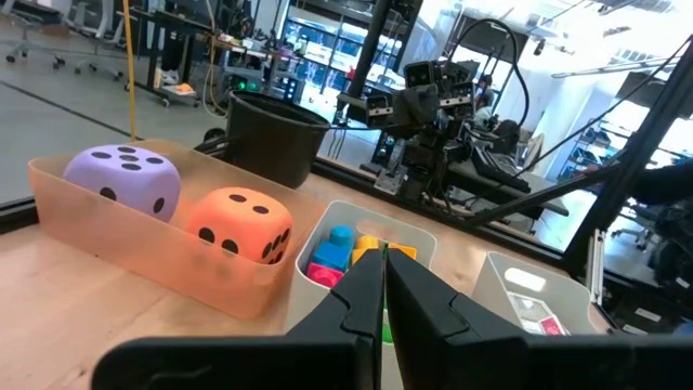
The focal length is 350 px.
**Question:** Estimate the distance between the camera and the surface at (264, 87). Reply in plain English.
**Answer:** The surface at (264, 87) has a depth from the camera of 4.93 metres.

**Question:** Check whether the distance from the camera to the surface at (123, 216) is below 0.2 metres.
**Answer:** no

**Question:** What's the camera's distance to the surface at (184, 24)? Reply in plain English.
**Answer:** The scene depth at the surface at (184, 24) is 3.86 metres.

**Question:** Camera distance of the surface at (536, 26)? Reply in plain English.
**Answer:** From the look of it, the surface at (536, 26) is 4.28 metres from the camera.

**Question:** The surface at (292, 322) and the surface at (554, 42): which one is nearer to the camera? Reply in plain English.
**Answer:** Comparing the surface at (292, 322) and the surface at (554, 42), the smaller distance from the camera belongs to the surface at (292, 322).

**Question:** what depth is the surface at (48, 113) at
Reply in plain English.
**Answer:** Relative to the camera, the surface at (48, 113) sits at a depth of 2.71 metres.

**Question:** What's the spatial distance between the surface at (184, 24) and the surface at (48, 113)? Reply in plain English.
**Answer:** The Euclidean distance from the surface at (184, 24) to the surface at (48, 113) measures 1.78 metres.

